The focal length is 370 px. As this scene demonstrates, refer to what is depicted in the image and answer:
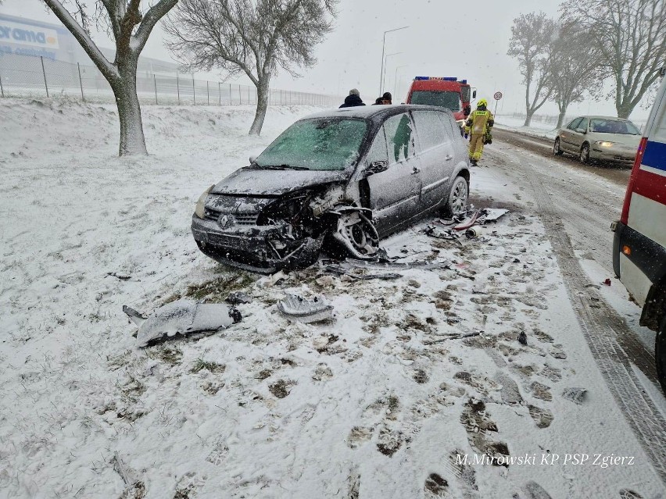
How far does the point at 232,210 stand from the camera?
12.4 feet

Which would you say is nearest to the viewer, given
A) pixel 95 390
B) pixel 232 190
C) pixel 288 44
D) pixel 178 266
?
pixel 95 390

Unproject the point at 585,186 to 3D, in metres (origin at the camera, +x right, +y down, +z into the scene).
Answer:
(5.97, -1.50, 8.79)

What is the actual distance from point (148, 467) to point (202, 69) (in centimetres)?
2247

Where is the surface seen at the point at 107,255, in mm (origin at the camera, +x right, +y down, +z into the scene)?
(-3111, 86, 5133)

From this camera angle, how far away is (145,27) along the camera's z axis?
10.0 m

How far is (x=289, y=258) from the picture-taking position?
12.3 feet

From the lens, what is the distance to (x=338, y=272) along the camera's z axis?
4.05 meters

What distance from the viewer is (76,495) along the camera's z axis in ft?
6.18

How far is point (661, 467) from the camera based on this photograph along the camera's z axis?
1.91 metres

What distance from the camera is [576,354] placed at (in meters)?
2.80

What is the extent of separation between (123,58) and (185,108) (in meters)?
10.7

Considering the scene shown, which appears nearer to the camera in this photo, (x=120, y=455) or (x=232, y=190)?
(x=120, y=455)

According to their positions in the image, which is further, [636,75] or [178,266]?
[636,75]

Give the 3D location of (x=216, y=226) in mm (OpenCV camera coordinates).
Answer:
(-1215, -236, 3869)

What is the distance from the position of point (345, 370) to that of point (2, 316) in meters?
3.77

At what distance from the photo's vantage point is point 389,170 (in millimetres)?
4559

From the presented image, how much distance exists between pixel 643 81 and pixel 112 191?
91.2 ft

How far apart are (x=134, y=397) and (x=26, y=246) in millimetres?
4266

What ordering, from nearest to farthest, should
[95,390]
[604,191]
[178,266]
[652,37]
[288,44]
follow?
[95,390] → [178,266] → [604,191] → [288,44] → [652,37]

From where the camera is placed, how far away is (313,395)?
2436 millimetres

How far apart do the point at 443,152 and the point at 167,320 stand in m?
4.44
